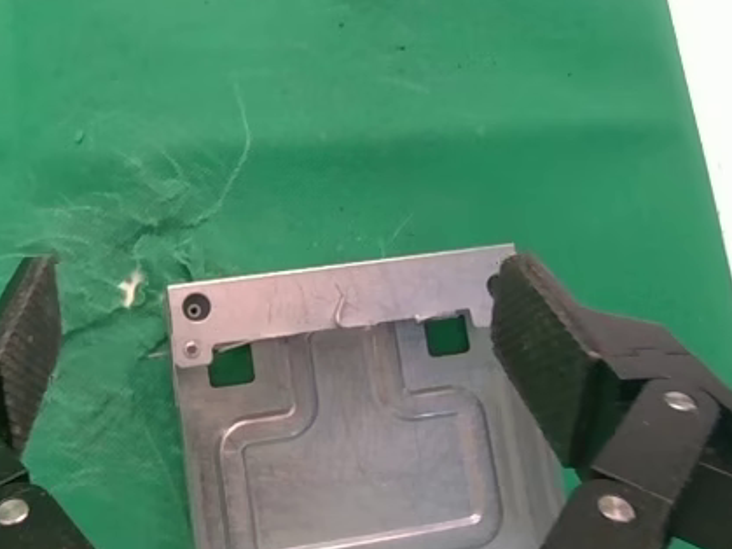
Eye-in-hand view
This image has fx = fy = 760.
Judging by eye, the spot at (372, 383) is 9.8 in from the camera.
Judging by eye, the spot at (374, 173) is 10.3 in from the camera.
Judging by eye, the spot at (207, 130) is 9.7 in from the camera.
Judging by eye, the spot at (268, 205) is 9.8 in from the camera.
